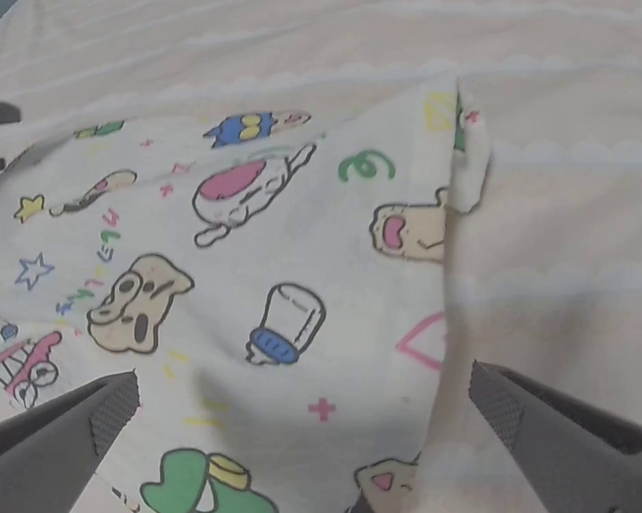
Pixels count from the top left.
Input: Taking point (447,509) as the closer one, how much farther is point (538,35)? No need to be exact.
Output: ~3 inches.
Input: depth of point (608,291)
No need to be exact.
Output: ~6 inches.
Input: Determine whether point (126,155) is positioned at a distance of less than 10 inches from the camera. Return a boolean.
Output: True
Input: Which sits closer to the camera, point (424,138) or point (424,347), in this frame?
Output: Point (424,347).
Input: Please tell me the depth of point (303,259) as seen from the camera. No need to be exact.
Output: ~5 inches.
